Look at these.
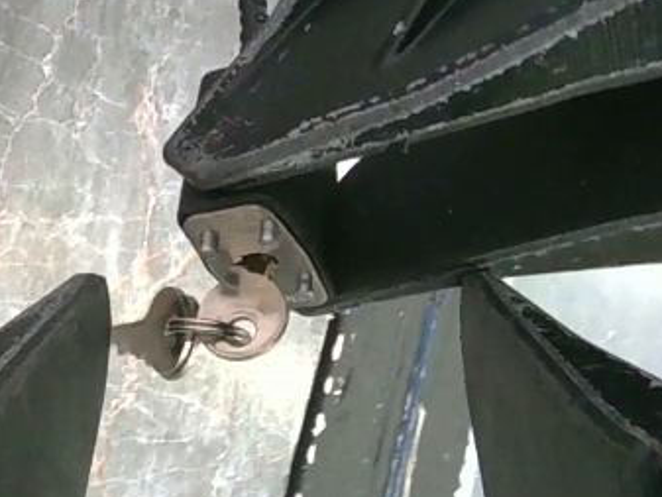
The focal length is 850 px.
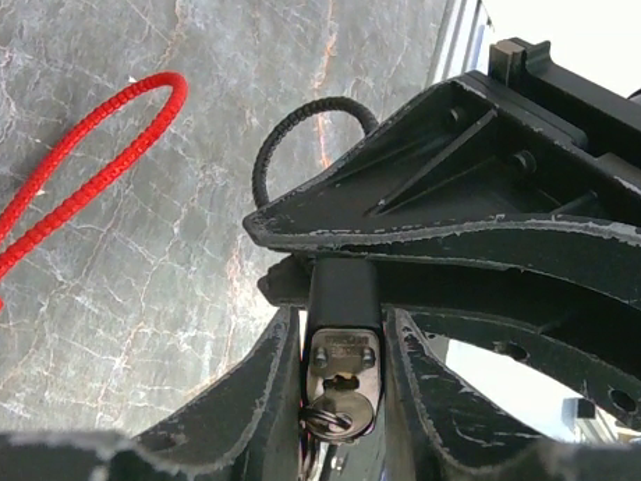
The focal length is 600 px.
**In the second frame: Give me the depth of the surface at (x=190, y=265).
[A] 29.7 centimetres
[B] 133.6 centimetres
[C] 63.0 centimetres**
[A] 29.7 centimetres

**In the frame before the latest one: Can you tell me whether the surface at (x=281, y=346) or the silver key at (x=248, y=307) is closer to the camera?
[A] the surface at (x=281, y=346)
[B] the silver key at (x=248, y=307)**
[B] the silver key at (x=248, y=307)

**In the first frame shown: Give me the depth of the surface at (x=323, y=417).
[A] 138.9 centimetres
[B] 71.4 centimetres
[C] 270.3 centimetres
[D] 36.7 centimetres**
[D] 36.7 centimetres

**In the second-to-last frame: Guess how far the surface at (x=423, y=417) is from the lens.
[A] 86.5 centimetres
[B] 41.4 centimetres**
[B] 41.4 centimetres

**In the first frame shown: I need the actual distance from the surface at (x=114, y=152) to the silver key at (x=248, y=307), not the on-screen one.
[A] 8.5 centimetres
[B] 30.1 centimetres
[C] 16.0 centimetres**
[C] 16.0 centimetres

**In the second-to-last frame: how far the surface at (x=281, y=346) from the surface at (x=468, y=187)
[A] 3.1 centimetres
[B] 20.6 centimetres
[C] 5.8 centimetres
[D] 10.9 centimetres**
[B] 20.6 centimetres

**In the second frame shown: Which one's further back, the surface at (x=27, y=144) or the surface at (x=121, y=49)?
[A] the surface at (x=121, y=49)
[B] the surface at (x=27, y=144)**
[A] the surface at (x=121, y=49)

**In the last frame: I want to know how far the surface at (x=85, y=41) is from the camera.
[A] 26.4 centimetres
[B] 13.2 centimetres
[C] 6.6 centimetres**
[A] 26.4 centimetres

